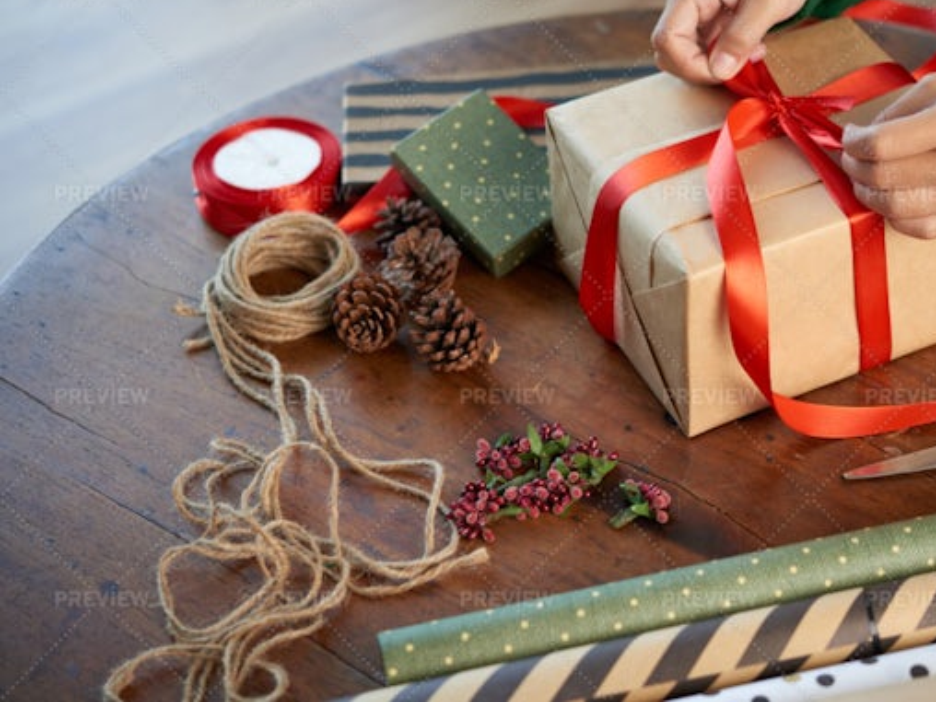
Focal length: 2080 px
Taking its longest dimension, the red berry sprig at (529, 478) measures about 0.10 metres.
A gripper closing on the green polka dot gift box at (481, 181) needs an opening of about 0.08 metres.
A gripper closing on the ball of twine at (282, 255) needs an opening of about 0.09 metres.
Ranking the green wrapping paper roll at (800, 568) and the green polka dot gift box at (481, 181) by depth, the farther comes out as the green polka dot gift box.
